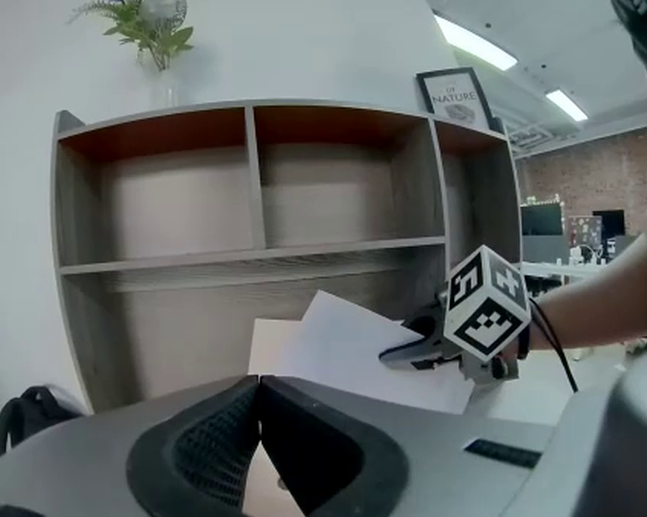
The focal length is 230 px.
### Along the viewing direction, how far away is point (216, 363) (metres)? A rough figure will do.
approximately 0.40 m

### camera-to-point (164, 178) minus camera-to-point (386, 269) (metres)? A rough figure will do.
approximately -0.15 m

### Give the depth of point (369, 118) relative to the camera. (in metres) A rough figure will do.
approximately 0.38 m

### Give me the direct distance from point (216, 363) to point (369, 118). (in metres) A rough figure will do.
approximately 0.54 m

